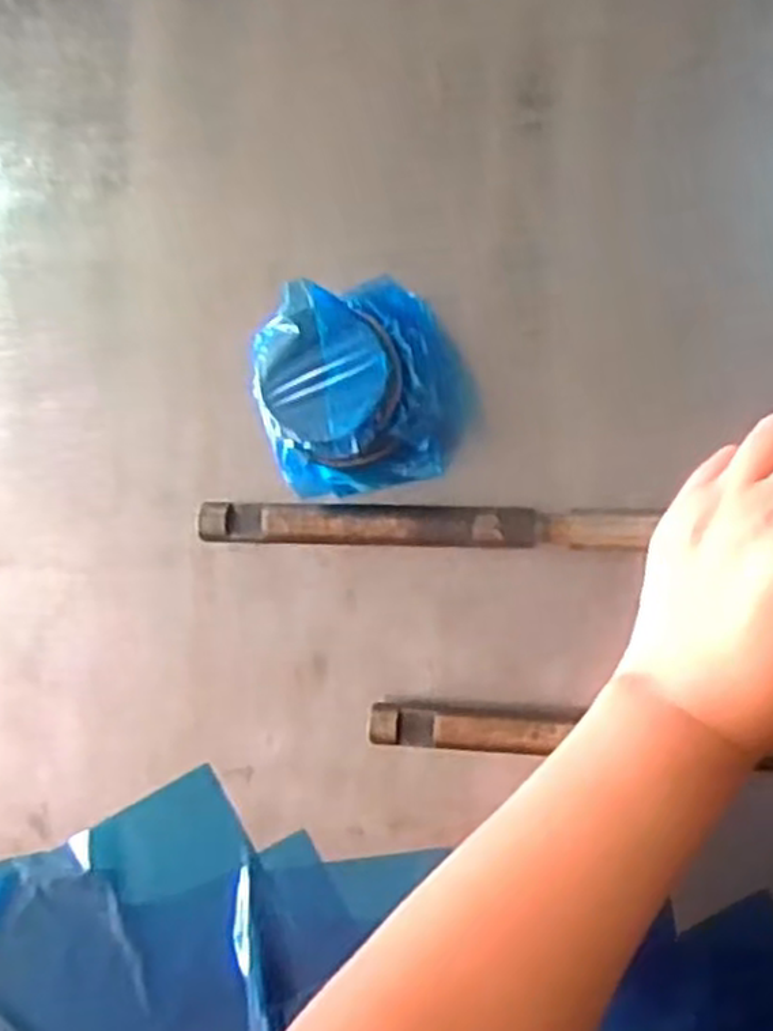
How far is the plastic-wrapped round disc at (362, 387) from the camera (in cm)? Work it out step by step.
Edges: (250, 387), (472, 387)
Physical size ≈ 8.4 cm
Size in the image = 472 − 250 = 222 px
Focal length ≈ 980 px
Distance = focal length × physical size ÷ size in the image = 980 × 8.4 ÷ 222 = 37.1 cm
